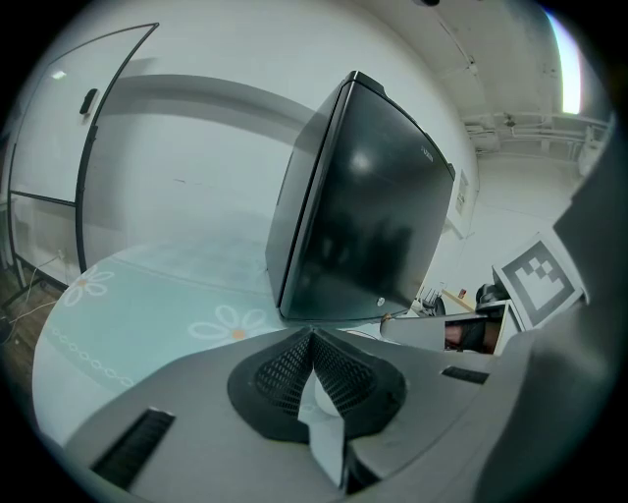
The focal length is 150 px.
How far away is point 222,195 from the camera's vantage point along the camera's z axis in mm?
643

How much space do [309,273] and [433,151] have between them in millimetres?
374

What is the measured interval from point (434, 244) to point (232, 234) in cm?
84.9

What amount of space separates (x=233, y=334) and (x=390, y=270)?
1.034ft

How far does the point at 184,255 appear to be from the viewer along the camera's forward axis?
1.254 feet

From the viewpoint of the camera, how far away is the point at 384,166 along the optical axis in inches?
8.19

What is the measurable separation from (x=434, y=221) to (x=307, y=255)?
337mm

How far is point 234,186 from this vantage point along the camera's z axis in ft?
2.14

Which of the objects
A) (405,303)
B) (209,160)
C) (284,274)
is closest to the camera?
(284,274)

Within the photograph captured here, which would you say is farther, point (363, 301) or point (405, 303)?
point (405, 303)

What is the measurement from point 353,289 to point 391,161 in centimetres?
23.4

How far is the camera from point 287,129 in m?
0.66

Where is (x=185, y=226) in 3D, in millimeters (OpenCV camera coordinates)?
(-650, -130, 608)

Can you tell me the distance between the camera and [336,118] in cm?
17.5

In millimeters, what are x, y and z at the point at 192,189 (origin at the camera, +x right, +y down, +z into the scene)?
(-597, -310, 576)

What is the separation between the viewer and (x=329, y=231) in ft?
0.69

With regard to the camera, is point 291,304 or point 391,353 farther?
point 291,304

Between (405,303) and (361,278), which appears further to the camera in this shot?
(405,303)

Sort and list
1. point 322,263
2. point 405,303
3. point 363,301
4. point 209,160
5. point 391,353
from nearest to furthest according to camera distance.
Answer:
point 391,353 < point 322,263 < point 363,301 < point 405,303 < point 209,160

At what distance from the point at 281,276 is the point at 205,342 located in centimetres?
16.2

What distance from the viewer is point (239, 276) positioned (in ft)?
1.28

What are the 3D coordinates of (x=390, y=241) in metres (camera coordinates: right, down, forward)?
(0.143, -0.020, 0.260)

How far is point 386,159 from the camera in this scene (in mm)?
205
